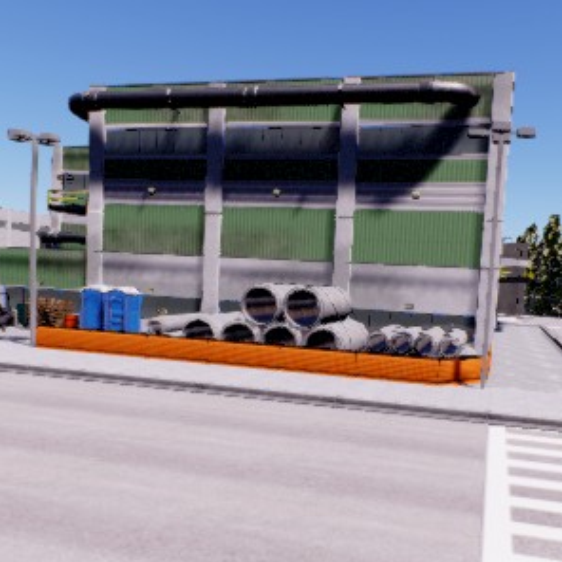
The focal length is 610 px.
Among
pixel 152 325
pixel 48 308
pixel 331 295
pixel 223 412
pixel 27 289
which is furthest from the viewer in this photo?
pixel 27 289

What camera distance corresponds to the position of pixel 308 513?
10.7 m

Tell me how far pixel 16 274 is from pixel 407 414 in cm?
3156

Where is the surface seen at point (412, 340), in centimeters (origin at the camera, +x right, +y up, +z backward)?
(609, -278, -2720)

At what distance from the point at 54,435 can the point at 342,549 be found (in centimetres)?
905

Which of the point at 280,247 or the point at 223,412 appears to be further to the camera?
the point at 280,247

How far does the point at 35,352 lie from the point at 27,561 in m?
20.9

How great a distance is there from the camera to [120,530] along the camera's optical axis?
980 cm

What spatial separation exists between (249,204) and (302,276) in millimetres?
5285

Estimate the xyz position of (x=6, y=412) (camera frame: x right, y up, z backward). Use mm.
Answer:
(-7689, -3800, -17654)

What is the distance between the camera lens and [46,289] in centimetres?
4113

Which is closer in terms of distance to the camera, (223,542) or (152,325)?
(223,542)

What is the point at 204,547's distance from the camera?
9.22 metres

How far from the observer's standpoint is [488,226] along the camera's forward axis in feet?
103

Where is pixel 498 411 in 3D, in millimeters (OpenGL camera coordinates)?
(7084, -4239, -18885)

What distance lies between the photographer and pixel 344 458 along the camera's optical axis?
14101mm

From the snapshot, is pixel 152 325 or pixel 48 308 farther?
pixel 48 308

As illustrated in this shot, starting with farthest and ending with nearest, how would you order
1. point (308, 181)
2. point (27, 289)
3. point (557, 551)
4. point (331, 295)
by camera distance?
point (27, 289)
point (308, 181)
point (331, 295)
point (557, 551)

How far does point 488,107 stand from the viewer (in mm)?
31634

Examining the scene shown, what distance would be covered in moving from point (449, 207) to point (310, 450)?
68.9ft

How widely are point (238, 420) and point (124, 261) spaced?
23552 mm

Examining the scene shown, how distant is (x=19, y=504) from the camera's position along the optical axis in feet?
35.7

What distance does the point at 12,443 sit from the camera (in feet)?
48.0
